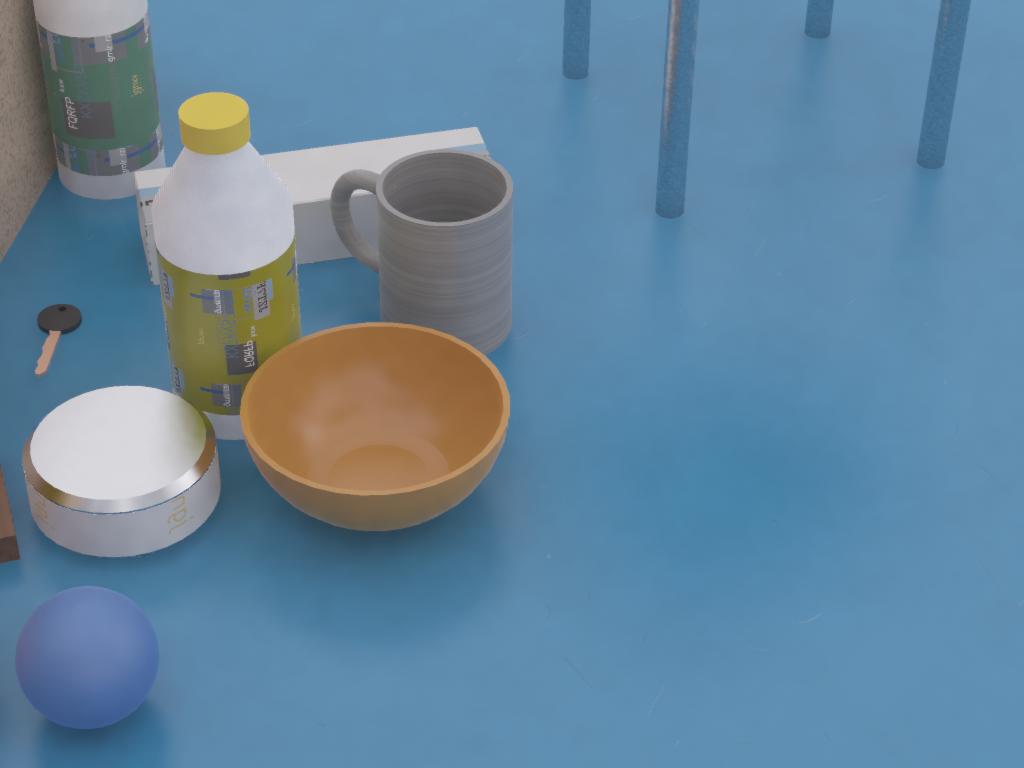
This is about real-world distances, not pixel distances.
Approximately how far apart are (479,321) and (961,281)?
25.7cm

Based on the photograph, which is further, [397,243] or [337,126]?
[337,126]

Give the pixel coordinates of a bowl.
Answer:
[375, 423]

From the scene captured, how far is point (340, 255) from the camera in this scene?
1.109m

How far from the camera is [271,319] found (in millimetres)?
964

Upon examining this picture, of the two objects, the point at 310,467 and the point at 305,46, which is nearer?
the point at 310,467

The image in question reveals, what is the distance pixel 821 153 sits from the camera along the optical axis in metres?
1.193

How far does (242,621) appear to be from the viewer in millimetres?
908

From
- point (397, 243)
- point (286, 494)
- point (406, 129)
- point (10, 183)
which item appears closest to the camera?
point (286, 494)

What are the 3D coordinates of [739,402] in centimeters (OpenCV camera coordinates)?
(10.9, 0.9, 102.4)

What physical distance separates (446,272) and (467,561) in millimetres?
150

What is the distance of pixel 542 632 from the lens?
2.969 ft

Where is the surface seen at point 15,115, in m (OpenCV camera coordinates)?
(-0.256, -0.139, 1.104)

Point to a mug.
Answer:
(437, 257)

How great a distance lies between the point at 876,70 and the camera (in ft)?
4.142

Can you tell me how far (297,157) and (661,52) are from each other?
0.270 m

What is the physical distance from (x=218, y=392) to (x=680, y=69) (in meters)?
0.293

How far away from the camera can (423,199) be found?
1056mm

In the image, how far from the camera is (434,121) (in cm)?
121.5
